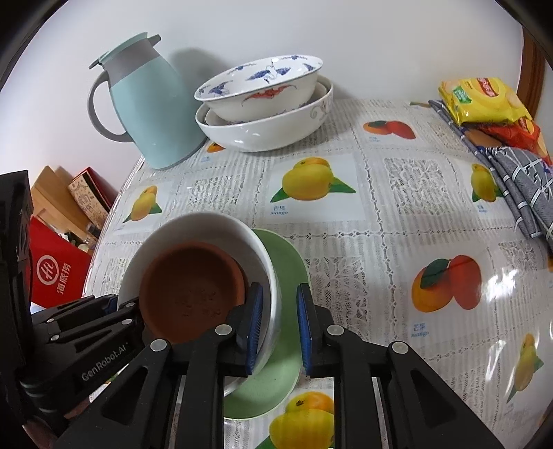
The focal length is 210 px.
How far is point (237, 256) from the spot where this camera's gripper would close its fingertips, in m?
0.039

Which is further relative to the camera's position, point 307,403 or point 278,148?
point 278,148

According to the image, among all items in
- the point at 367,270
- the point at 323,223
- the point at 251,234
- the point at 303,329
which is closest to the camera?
the point at 303,329

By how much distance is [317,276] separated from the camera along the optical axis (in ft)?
0.570

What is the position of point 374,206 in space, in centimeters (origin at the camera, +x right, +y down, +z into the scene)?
(9.3, -2.9, 19.6)

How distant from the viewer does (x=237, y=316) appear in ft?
0.294

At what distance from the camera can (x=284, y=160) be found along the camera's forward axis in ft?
0.827

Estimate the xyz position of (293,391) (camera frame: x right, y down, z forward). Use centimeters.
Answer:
(1.0, 11.8, 13.0)

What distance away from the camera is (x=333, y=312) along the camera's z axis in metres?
0.157

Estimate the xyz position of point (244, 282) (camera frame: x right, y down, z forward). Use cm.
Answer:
(-2.2, 2.8, 12.2)

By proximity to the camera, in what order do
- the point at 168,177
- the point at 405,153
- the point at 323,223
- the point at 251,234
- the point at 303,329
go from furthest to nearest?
the point at 168,177 > the point at 405,153 > the point at 323,223 > the point at 251,234 > the point at 303,329

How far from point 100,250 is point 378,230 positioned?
1.275ft

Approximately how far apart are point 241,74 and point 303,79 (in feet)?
0.531

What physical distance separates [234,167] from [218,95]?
0.132 m

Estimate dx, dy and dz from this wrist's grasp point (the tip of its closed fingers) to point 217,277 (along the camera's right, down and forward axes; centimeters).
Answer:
(-4.1, -1.0, 0.0)

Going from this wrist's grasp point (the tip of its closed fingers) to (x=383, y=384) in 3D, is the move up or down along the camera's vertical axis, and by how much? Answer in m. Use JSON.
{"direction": "down", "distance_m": 0.018}

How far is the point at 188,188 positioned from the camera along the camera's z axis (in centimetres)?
26.7

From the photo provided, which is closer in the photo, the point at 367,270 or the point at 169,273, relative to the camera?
the point at 169,273

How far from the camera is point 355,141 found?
24.9 cm

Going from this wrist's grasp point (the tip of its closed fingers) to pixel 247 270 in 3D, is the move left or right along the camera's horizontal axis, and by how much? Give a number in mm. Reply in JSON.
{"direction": "left", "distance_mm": 23}

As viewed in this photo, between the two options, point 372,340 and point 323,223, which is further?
point 323,223

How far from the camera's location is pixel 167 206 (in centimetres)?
25.8

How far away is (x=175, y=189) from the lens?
27.1cm

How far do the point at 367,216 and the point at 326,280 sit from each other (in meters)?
0.075

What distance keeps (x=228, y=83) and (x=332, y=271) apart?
322 mm

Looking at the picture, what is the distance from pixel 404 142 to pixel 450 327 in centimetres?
23.6

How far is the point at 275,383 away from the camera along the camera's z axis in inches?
4.40
